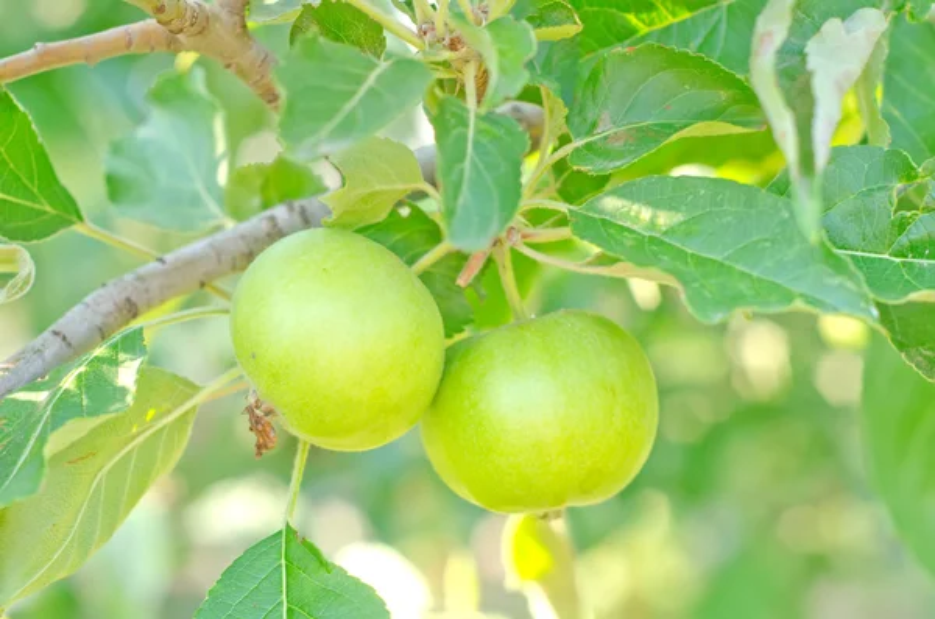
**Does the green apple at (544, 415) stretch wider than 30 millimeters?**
Yes

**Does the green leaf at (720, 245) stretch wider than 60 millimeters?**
No

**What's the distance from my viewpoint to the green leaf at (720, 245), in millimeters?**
420 millimeters

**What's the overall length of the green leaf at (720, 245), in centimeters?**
7.7 centimeters

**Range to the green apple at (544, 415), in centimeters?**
46.0 centimeters

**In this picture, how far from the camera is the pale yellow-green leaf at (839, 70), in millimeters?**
404 millimeters

